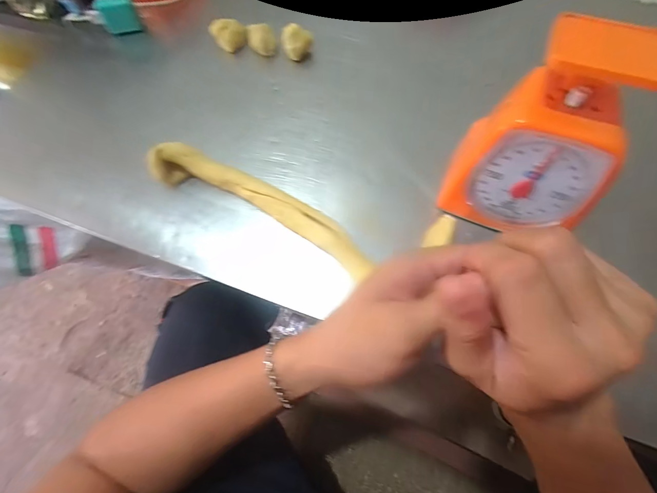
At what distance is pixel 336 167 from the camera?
1.209 ft

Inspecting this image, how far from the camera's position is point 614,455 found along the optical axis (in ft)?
0.640

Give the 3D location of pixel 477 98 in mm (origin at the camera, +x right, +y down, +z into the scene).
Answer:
(194, -193, 404)

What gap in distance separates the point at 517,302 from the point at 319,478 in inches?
19.87

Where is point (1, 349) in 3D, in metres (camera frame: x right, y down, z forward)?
(-1.068, 0.338, 1.011)

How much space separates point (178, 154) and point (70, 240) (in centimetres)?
43.8

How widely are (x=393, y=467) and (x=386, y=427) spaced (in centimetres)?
5.8

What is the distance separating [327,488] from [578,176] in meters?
0.540

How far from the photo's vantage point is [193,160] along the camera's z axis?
0.330 meters

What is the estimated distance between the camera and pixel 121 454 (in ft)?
0.842

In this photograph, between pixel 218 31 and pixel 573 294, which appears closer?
pixel 573 294

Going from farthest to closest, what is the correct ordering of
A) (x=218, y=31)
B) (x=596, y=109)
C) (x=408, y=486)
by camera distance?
(x=408, y=486) > (x=218, y=31) > (x=596, y=109)

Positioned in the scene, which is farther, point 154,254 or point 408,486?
point 408,486

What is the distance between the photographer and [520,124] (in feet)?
0.814

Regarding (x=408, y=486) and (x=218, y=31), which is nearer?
(x=218, y=31)

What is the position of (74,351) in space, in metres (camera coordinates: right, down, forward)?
(-0.856, 0.352, 1.043)

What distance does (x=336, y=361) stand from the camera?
0.667 feet

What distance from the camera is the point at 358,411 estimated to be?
1.780ft

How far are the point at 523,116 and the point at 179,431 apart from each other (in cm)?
38.3

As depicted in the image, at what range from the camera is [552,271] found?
14.0cm

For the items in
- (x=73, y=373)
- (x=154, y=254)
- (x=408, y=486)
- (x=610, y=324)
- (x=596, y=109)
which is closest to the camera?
(x=610, y=324)

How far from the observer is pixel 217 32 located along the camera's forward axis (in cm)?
42.0

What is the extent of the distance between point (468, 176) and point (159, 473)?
374 millimetres
